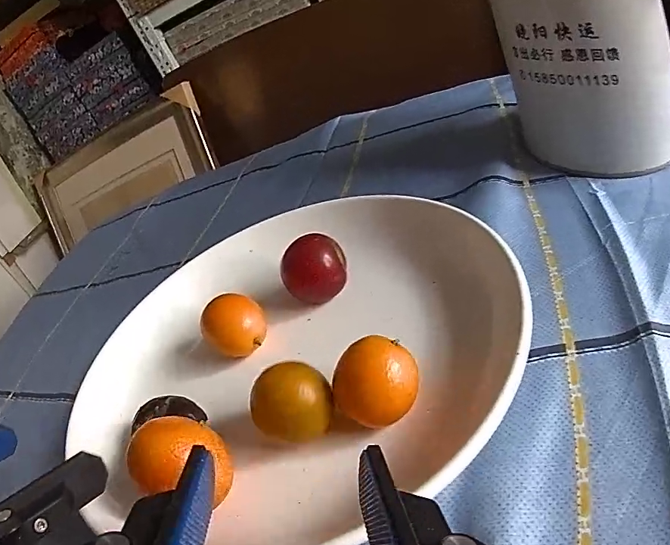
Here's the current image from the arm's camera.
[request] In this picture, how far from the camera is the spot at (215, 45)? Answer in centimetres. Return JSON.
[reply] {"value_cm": 111}
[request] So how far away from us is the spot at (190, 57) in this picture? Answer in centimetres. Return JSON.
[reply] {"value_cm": 114}
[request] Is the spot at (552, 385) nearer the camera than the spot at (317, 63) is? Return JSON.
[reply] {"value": true}
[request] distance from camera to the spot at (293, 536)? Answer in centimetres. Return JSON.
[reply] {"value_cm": 16}
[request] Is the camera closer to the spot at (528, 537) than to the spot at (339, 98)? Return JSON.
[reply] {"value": true}
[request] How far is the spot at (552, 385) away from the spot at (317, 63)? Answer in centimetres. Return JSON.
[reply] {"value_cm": 105}
